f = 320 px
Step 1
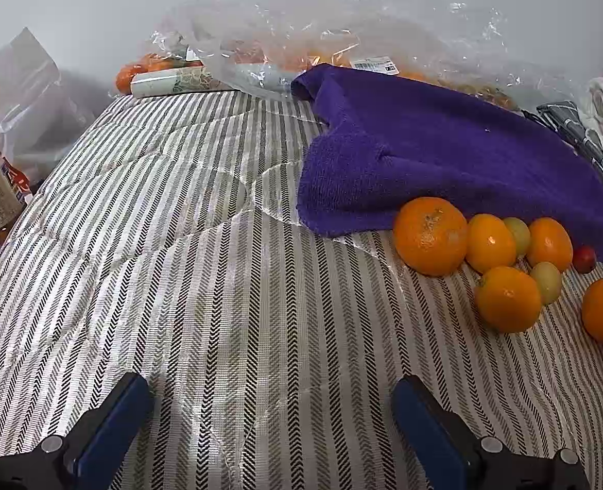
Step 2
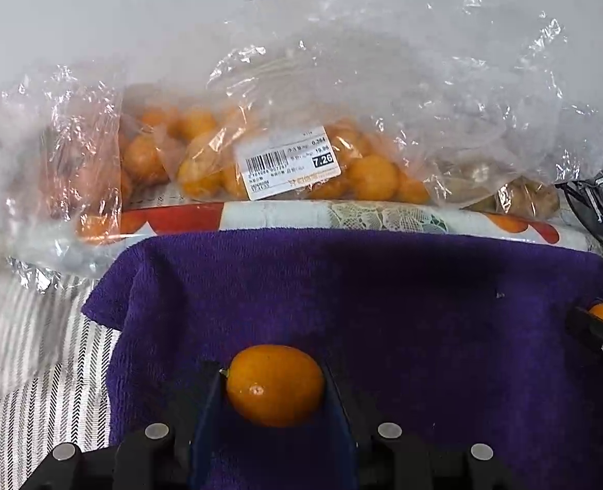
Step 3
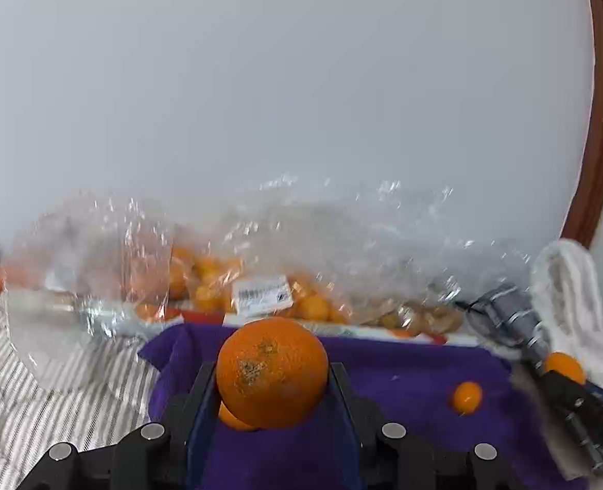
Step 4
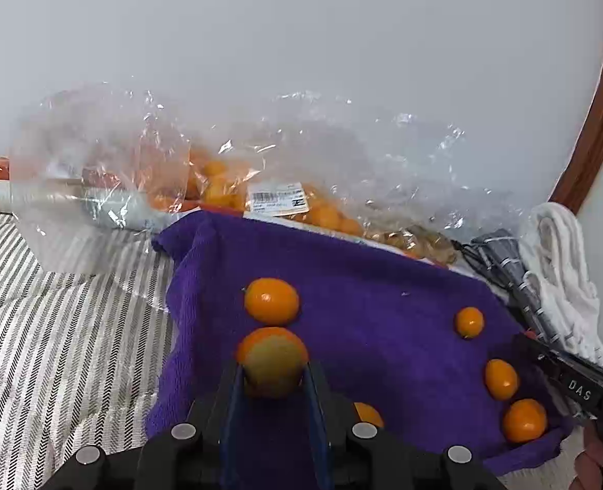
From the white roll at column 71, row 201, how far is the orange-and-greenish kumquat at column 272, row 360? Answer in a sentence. In the real scene, the white roll at column 71, row 201 and the orange-and-greenish kumquat at column 272, row 360 are separated by 8.0 inches, point to point.
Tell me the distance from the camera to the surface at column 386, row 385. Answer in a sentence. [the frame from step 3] The surface at column 386, row 385 sits 10.6 inches from the camera.
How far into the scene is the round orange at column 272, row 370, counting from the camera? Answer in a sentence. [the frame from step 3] As far as I can tell, the round orange at column 272, row 370 is 3.7 inches from the camera.
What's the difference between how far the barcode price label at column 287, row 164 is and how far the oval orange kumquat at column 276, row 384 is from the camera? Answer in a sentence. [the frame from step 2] The barcode price label at column 287, row 164 is more remote from the camera than the oval orange kumquat at column 276, row 384 by 3.5 inches.
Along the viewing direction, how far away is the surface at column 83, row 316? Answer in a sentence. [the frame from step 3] The depth of the surface at column 83, row 316 is 9.0 inches.
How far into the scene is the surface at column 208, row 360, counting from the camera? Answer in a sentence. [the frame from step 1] The photo places the surface at column 208, row 360 at a depth of 4.4 inches.
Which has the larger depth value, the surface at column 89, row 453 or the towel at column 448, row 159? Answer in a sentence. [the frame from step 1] In terms of distance to the camera, between the surface at column 89, row 453 and the towel at column 448, row 159 the larger belongs to the towel at column 448, row 159.
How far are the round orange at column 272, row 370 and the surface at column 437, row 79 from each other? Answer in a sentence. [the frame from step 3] The Euclidean distance from the round orange at column 272, row 370 to the surface at column 437, row 79 measures 16.6 inches.
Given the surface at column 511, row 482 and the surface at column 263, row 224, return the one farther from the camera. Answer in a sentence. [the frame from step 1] In terms of distance to the camera, between the surface at column 511, row 482 and the surface at column 263, row 224 the larger belongs to the surface at column 263, row 224.
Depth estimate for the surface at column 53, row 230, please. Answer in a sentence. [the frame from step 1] Measured from the camera, the surface at column 53, row 230 is 6.1 inches away.
